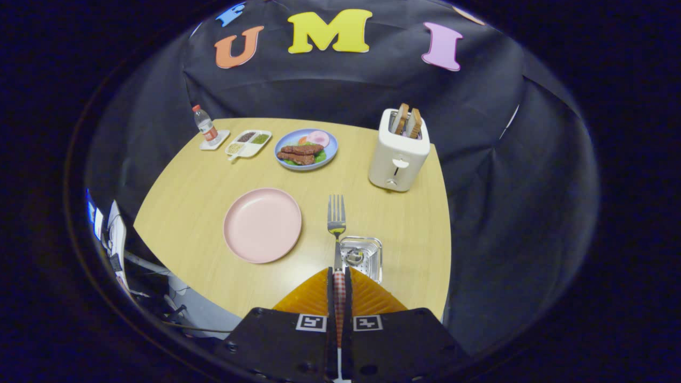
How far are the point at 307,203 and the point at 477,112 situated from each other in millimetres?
814

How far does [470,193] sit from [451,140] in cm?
35.0

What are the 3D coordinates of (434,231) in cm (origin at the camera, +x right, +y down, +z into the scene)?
(24.4, 12.0, 38.9)

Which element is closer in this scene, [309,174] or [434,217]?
[434,217]

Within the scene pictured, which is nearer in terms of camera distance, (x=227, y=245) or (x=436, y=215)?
(x=227, y=245)

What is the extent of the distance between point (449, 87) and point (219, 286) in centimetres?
106.4

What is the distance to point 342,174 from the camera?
1.639 feet

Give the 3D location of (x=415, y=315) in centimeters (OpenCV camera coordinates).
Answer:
(3.4, 6.6, 5.3)

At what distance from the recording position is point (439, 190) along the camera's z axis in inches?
18.61

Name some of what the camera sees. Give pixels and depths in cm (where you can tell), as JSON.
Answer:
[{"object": "fork", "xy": [336, 219], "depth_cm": 19.8}, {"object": "wire cutlery holder", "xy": [368, 260]}]

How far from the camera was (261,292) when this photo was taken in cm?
27.4

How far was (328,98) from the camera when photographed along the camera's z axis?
2.135 feet

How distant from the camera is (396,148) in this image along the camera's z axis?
34.5 centimetres

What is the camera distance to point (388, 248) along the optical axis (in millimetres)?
362

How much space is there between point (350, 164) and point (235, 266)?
18.00 inches

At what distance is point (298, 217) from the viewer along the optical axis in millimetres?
392

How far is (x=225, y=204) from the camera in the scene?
0.417 metres

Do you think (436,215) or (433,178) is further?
(433,178)
